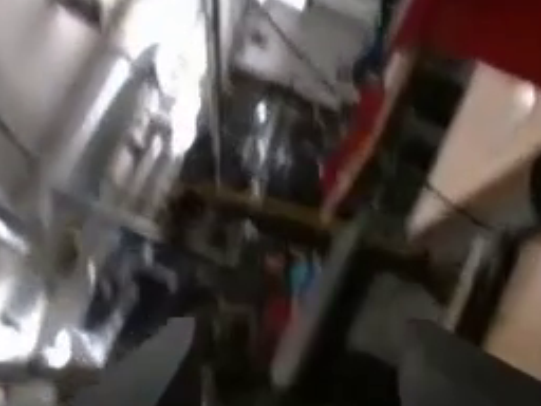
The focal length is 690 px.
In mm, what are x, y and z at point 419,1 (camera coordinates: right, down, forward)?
(105, -142, 499)

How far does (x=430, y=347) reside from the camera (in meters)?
0.096

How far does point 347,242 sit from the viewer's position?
126.9 centimetres

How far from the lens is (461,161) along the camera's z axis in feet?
3.788

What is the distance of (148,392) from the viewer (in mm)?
77

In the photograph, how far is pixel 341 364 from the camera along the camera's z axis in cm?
119.1

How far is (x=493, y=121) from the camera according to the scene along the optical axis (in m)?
1.053

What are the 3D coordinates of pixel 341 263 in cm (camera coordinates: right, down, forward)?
(12.5, 10.9, 124.8)

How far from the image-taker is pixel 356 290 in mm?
1201

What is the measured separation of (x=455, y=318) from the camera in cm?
85.8

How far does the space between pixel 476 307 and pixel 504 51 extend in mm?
352

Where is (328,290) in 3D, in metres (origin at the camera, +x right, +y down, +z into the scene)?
(0.101, 0.155, 1.224)

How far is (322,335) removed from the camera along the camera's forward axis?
46.61 inches

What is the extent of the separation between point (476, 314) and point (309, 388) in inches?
17.84
